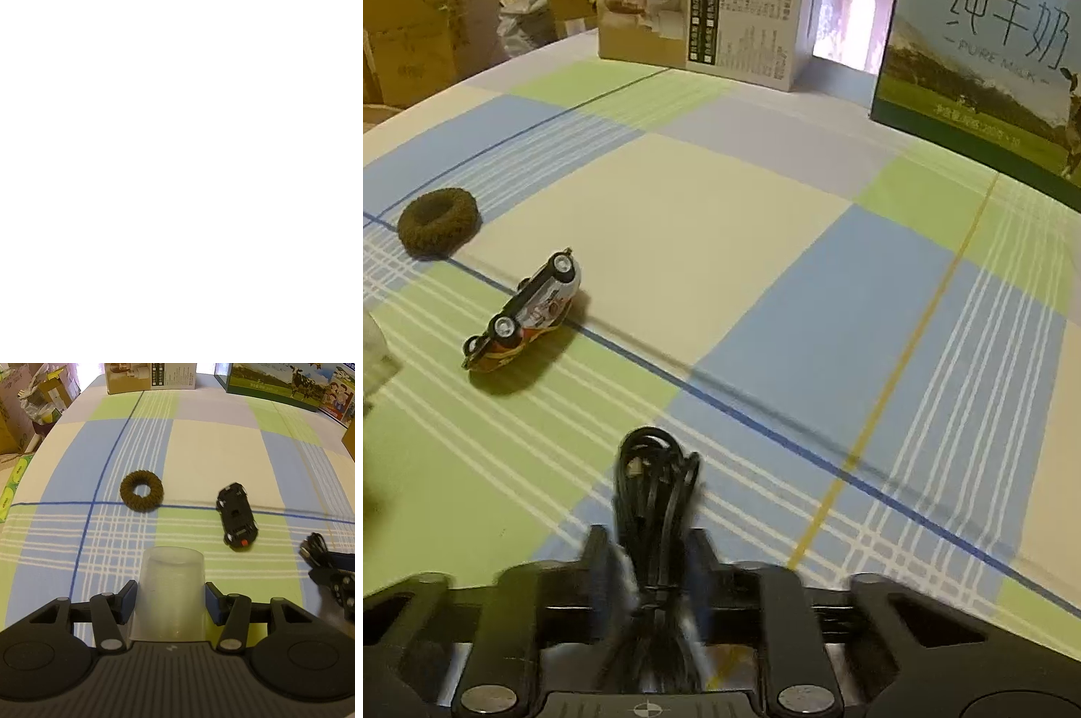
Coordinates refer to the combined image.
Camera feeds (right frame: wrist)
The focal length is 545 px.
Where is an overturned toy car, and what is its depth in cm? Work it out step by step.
Position in the image: (526, 322)
Opposite edges: (509, 300), (544, 334)
Apparent size = √((544 - 509)² + (334 - 300)²) = 49 px
Physical size ≈ 1.9 cm
Distance from the camera = focal length × physical size / apparent size = 545 × 1.9 / 49 = 21.1 cm
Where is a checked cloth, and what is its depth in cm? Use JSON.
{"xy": [794, 275], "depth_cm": 25.1}
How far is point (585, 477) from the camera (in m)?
0.188
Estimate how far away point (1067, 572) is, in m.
0.159
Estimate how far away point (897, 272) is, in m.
0.255
